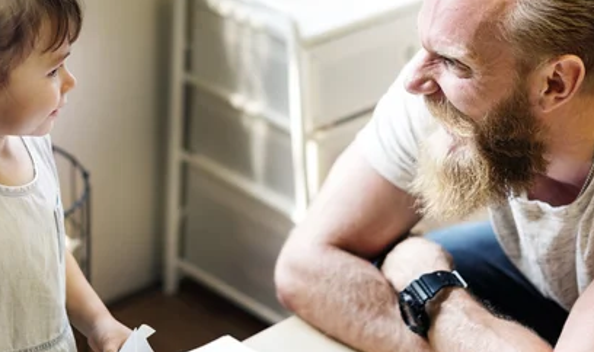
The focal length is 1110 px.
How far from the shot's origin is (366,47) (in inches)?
83.0

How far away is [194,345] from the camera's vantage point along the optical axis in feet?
7.69

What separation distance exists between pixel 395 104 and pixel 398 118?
25 mm

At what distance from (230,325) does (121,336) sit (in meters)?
1.14

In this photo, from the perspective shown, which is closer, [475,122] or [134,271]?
[475,122]

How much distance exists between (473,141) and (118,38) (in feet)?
3.34

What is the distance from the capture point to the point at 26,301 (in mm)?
1240

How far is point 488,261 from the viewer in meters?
1.70

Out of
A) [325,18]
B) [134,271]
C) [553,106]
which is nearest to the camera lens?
[553,106]

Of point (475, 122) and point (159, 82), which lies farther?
point (159, 82)

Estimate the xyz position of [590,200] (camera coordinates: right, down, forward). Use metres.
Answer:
(0.36, 0.03, 1.39)

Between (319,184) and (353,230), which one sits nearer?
(353,230)

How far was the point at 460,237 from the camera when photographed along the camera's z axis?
5.77 ft

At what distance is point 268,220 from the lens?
2300 mm

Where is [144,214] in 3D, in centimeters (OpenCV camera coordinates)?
(-34, 9, 246)

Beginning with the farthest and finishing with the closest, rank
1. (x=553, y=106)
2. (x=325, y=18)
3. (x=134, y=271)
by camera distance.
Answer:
(x=134, y=271) → (x=325, y=18) → (x=553, y=106)

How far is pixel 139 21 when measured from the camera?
224cm

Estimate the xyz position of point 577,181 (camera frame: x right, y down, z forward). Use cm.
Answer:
(36, 1, 142)

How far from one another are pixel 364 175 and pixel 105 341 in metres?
0.46

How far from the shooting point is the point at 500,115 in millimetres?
1381

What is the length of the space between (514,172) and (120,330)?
1.75 feet

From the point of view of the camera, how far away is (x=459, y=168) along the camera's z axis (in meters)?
1.42

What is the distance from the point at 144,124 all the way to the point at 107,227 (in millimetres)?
239
